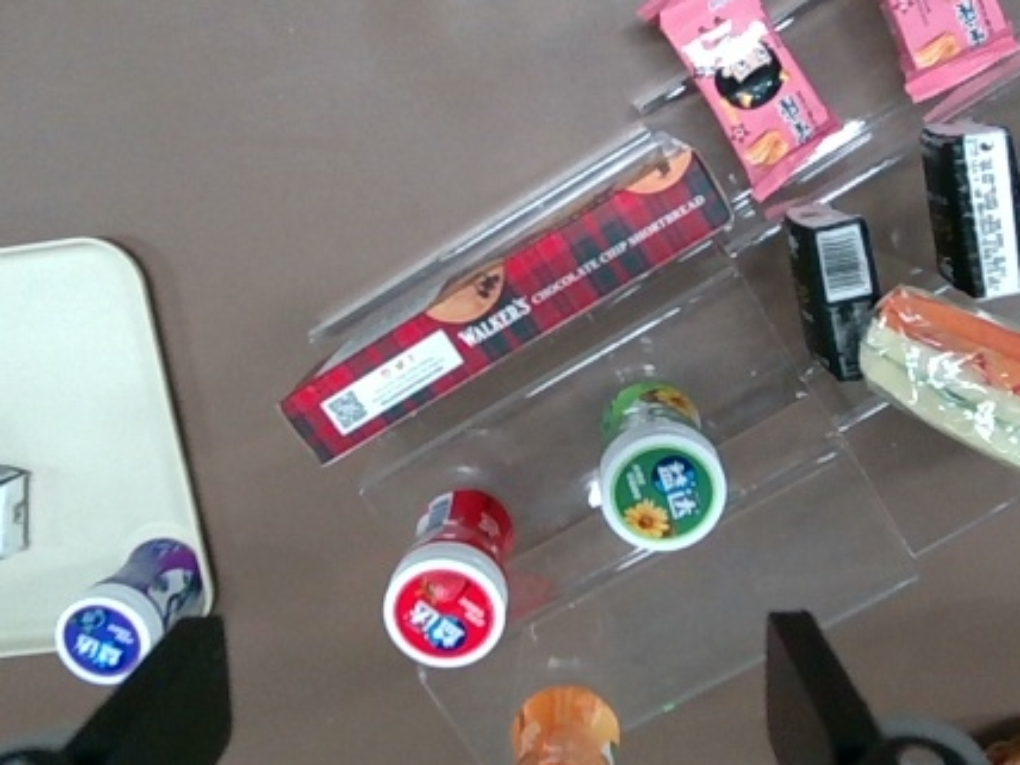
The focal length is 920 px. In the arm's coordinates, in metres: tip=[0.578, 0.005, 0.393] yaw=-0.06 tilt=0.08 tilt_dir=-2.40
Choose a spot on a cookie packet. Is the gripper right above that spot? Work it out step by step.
Cookie packet: at (708, 13)
Spot straight below the gripper: (579, 304)
Error right in the image ≈ 0.065 m
Error up in the image ≈ 0.138 m
Image right, in the arm's axes = (cos(yaw), sin(yaw)) = (cos(-0.06), sin(-0.06)) = (0.998, -0.060)
Image up, in the arm's axes = (-sin(yaw), cos(yaw)) = (0.060, 0.998)
Move = error right × image right + error up × image up = 0.065 × (0.998, -0.060) + 0.138 × (0.060, 0.998) = (0.073, 0.134) m
Target = tip + move = (0.578, 0.005) + (0.073, 0.134) = (0.651, 0.139) m
Distance to move = √(0.073² + 0.134²) = 0.153 m
Lined up (within 0.02 m)? 0.153 ≥ 0.02, so no
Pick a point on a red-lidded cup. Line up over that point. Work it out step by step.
Red-lidded cup: at (444, 604)
Spot straight below the gripper: (579, 304)
Error right in the image ≈ -0.060 m
Error up in the image ≈ -0.123 m
Image right, in the arm's axes = (cos(yaw), sin(yaw)) = (cos(-0.06), sin(-0.06)) = (0.998, -0.060)
Image up, in the arm's axes = (-sin(yaw), cos(yaw)) = (0.060, 0.998)
Move = error right × image right + error up × image up = -0.060 × (0.998, -0.060) + (-0.123) × (0.060, 0.998) = (-0.067, -0.119) m
Target = tip + move = (0.578, 0.005) + (-0.067, -0.119) = (0.511, -0.114) m
Distance to move = √((-0.067)² + (-0.119)²) = 0.137 m
Lined up before moving (within 0.02 m)? 0.137 ≥ 0.02, so no
